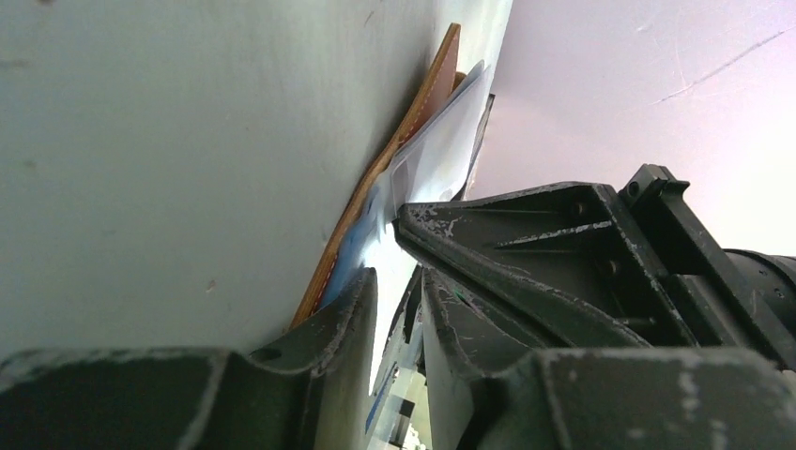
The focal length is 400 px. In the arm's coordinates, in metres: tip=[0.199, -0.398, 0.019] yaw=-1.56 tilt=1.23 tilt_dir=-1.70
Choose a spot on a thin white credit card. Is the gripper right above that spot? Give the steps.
Thin white credit card: pixel (441, 150)
Spot straight below the gripper: (395, 274)
Gap right in the picture: about 0.063 m
Gap up in the picture: about 0.001 m
Picture right, in the arm's axes = (cos(yaw), sin(yaw)) = (cos(-1.56), sin(-1.56)) = (0.011, -1.000)
Picture up, in the arm's axes = (-sin(yaw), cos(yaw)) = (1.000, 0.011)
Move = gap right * picture right + gap up * picture up = 0.063 * (0.011, -1.000) + 0.001 * (1.000, 0.011) = (0.002, -0.063) m
Target = tip + move = (0.199, -0.398) + (0.002, -0.063) = (0.201, -0.461) m
Distance to move = sqrt(0.002^2 + (-0.063)^2) = 0.063 m
Lined up (within 0.02 m)? 0.063 >= 0.02, so no
